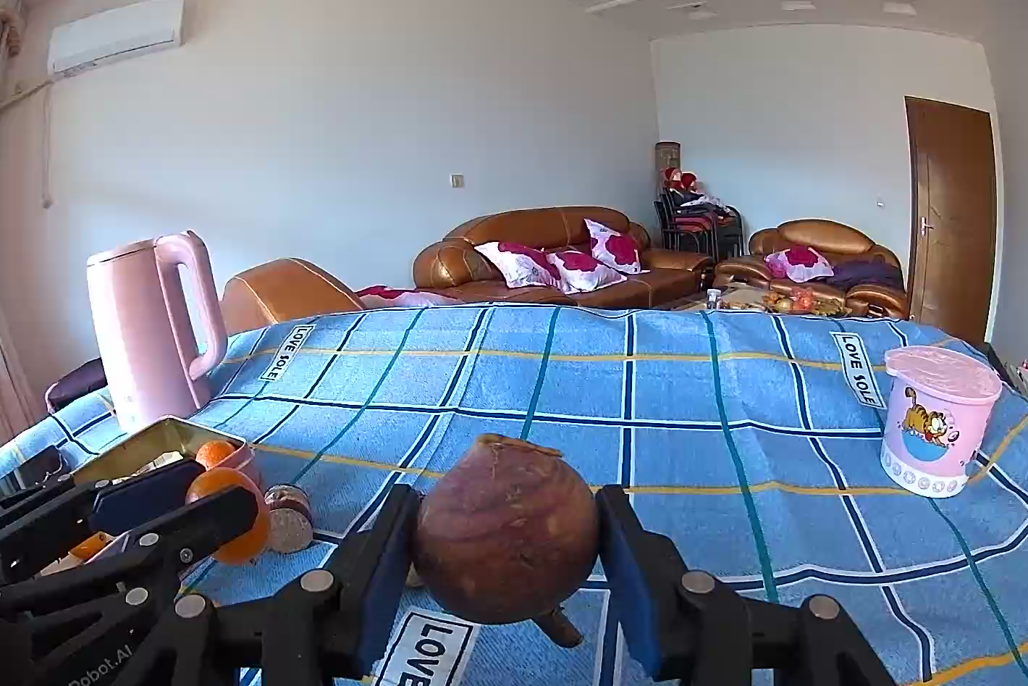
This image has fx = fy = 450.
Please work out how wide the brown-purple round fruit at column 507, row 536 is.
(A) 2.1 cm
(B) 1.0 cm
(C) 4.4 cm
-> C
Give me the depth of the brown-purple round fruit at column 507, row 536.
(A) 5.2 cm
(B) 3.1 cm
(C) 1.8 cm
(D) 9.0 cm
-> D
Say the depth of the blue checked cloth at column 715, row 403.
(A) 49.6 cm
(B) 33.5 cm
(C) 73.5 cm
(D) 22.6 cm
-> B
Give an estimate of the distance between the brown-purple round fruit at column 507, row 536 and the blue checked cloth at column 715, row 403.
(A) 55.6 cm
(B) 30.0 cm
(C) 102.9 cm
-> B
